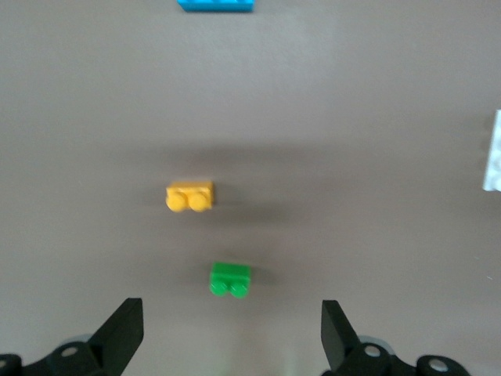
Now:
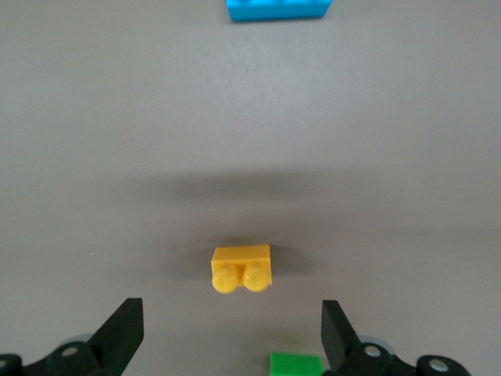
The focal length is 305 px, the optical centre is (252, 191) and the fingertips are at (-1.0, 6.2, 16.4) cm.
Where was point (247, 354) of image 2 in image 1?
[195, 262]
